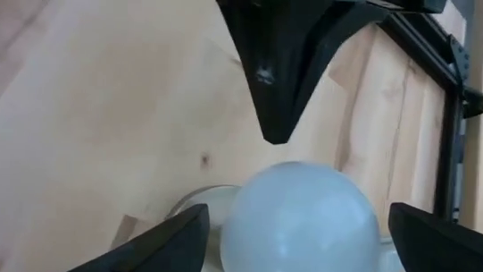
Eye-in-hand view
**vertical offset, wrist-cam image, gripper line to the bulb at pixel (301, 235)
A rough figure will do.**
down 1 mm

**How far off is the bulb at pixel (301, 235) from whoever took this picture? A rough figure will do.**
96 mm

